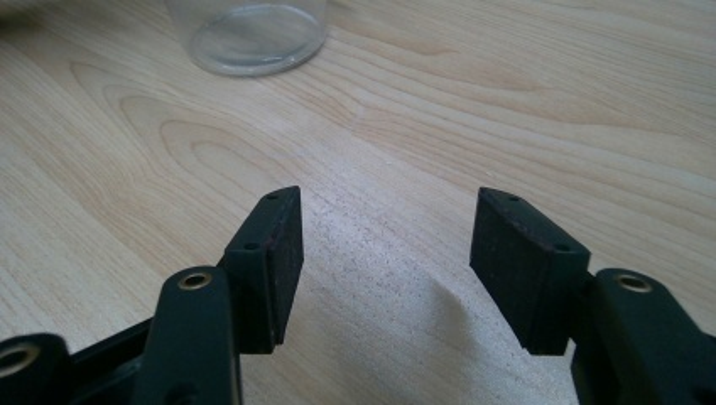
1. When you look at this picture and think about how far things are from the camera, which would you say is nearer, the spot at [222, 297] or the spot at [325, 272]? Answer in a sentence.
Of the spot at [222, 297] and the spot at [325, 272], the camera is closer to the spot at [222, 297].
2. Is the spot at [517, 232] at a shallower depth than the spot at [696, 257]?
Yes
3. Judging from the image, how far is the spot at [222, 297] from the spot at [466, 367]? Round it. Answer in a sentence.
A string stretched from the spot at [222, 297] to the spot at [466, 367] would measure 7 centimetres.
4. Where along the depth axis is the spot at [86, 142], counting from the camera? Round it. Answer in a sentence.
The photo places the spot at [86, 142] at a depth of 15 centimetres.
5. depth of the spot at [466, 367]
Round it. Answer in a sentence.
In this image, the depth of the spot at [466, 367] is roughly 10 centimetres.
